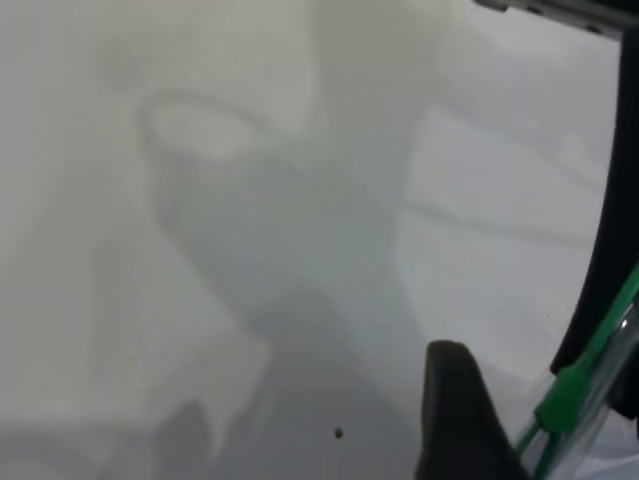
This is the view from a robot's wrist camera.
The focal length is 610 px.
direct distance the surface at (453,308)–the surface at (179,26) = 203 millimeters.
the surface at (394,396) camera distance = 289 millimeters.
the surface at (179,26) depth value = 316 millimeters.
measured depth of the surface at (453,308) = 321 millimeters.
distance camera to the surface at (50,66) = 279 millimeters.
